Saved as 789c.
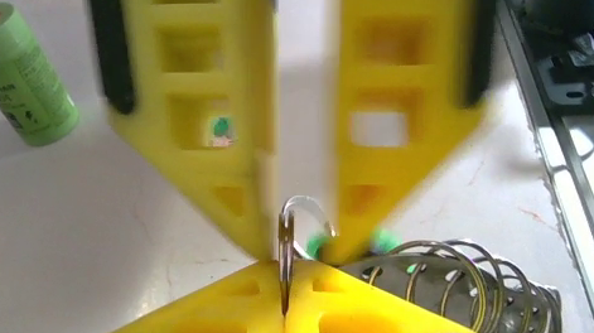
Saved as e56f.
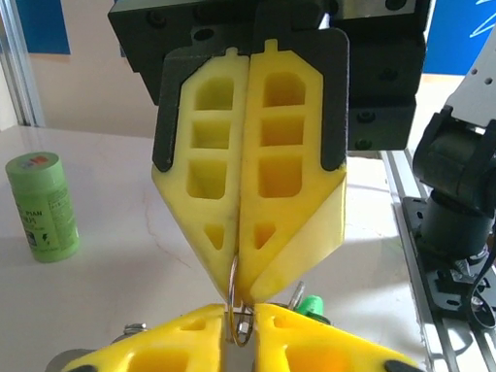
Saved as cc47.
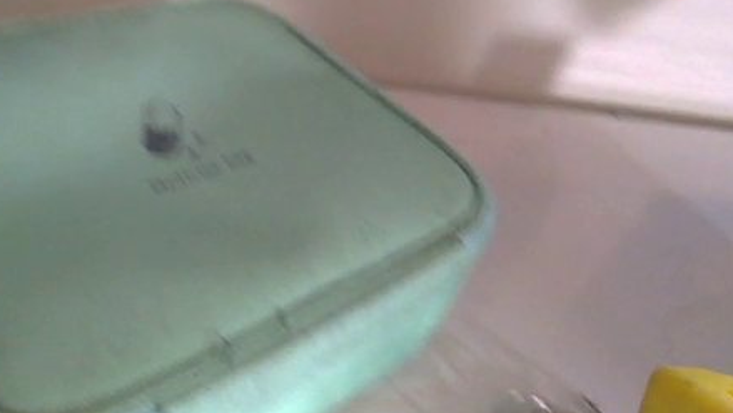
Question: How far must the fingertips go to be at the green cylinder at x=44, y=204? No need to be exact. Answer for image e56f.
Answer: 33 cm

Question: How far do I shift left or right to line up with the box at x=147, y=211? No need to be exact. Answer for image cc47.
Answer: 6 cm left

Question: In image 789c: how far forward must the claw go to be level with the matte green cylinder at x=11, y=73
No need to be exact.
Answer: 26 cm

